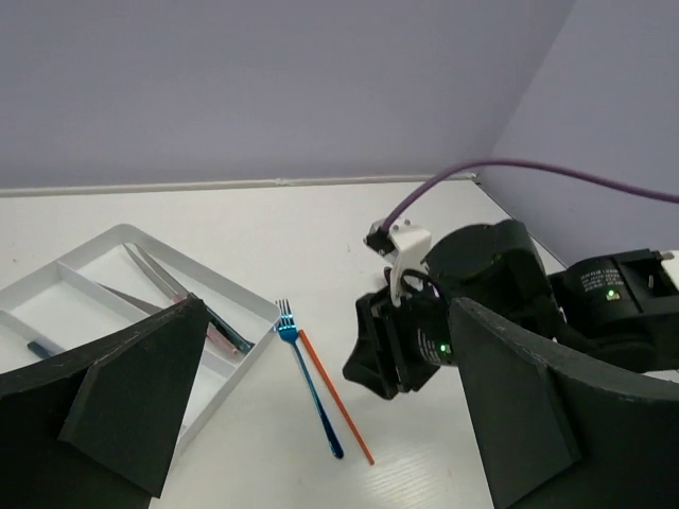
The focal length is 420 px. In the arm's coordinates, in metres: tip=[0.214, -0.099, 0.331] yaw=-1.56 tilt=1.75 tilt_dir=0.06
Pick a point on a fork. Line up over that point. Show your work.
Fork: at (308, 375)
Spot straight below the gripper: below the picture
Offset right in the picture ≈ 0.044 m
Offset up in the picture ≈ 0.192 m
Picture right, in the arm's axes = (cos(yaw), sin(yaw)) = (cos(-1.56), sin(-1.56)) = (0.011, -1.000)
Picture up, in the arm's axes = (-sin(yaw), cos(yaw)) = (1.000, 0.011)
Move = offset right × picture right + offset up × picture up = 0.044 × (0.011, -1.000) + 0.192 × (1.000, 0.011) = (0.192, -0.042) m
Target = tip + move = (0.214, -0.099) + (0.192, -0.042) = (0.406, -0.141) m
Distance to move = √(0.192² + (-0.042)²) = 0.197 m
Lined up to begin with (within 0.02 m)? 0.197 ≥ 0.02, so no
